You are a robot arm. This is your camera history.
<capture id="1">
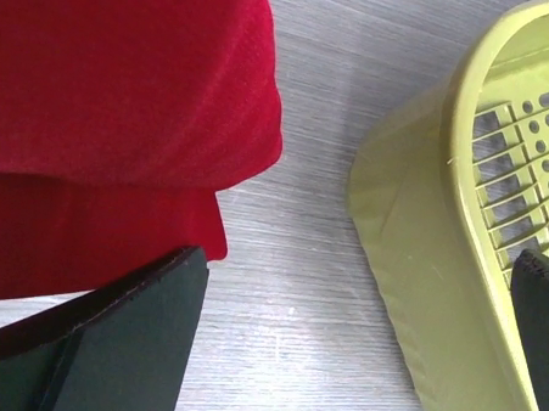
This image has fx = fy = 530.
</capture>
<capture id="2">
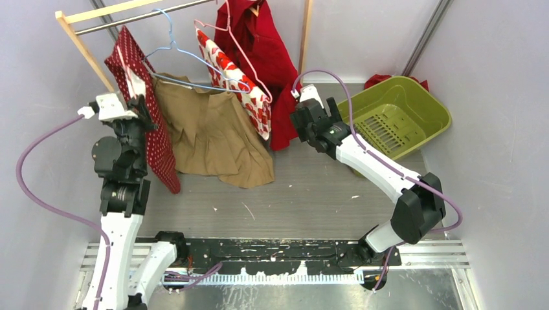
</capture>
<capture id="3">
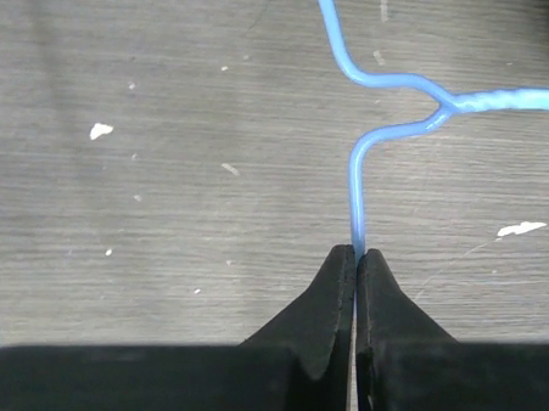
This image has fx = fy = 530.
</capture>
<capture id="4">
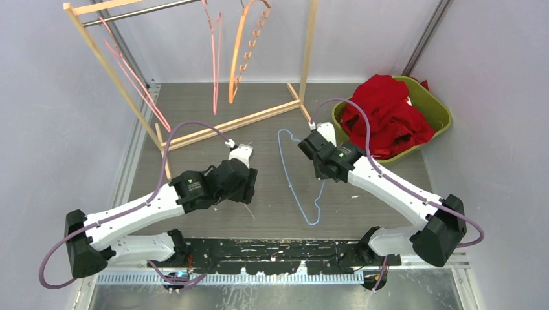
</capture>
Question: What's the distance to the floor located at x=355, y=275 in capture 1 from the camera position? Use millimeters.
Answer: The floor located at x=355, y=275 in capture 1 sits about 356 millimeters away.

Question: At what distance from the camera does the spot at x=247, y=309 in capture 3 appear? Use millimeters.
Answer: 301 millimeters, roughly.

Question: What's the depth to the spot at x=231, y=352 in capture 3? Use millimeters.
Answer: Estimated at 35 millimeters.

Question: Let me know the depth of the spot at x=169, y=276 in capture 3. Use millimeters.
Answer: Close to 295 millimeters.

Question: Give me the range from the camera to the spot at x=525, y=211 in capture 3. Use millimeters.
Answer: The depth is 288 millimeters.

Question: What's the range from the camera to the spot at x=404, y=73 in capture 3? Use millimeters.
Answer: Looks like 266 millimeters.

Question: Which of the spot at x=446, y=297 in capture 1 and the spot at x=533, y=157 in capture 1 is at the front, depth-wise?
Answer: The spot at x=446, y=297 in capture 1 is in front.

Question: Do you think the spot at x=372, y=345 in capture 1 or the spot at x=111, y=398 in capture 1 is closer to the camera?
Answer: The spot at x=111, y=398 in capture 1, by the look of it.

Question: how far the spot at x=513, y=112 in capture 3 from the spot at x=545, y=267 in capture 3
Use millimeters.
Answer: The distance is about 98 millimeters.

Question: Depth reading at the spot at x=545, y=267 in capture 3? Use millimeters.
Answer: Around 298 millimeters.

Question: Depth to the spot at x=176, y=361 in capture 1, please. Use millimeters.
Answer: Roughly 134 millimeters.

